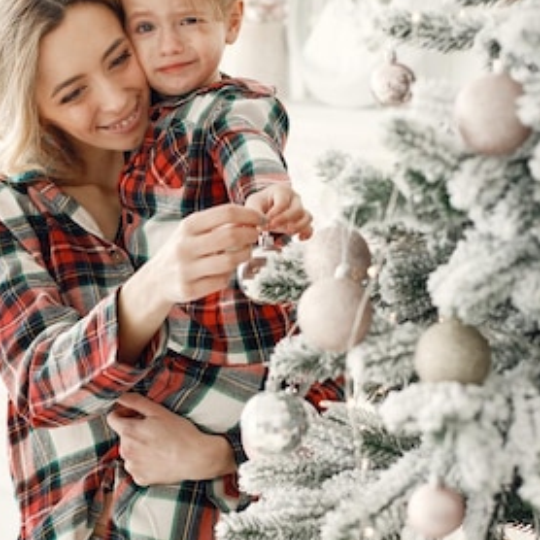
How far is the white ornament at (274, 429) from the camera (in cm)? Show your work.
Opposite edges: (240, 424), (308, 424)
Actual size ~ 5.0 cm
Size in pixels = 308 - 240 = 68 px
Focal length ~ 1340 px
Distance = focal length * actual size / size in pixels = 1340 * 5.0 / 68 = 98.5 cm
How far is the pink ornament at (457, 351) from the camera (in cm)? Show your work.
Opposite edges: (415, 351), (490, 351)
Actual size ~ 4.9 cm
Size in pixels = 490 - 415 = 75 px
Distance = focal length * actual size / size in pixels = 1340 * 4.9 / 75 = 87.5 cm
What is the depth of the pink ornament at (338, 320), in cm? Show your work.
Opposite edges: (333, 277), (333, 354)
Actual size ~ 5.4 cm
Size in pixels = 354 - 277 = 77 px
Distance = focal length * actual size / size in pixels = 1340 * 5.4 / 77 = 94.0 cm
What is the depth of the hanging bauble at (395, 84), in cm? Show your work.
Opposite edges: (393, 54), (393, 107)
Actual size ~ 4.6 cm
Size in pixels = 107 - 54 = 53 px
Distance = focal length * actual size / size in pixels = 1340 * 4.6 / 53 = 116.3 cm
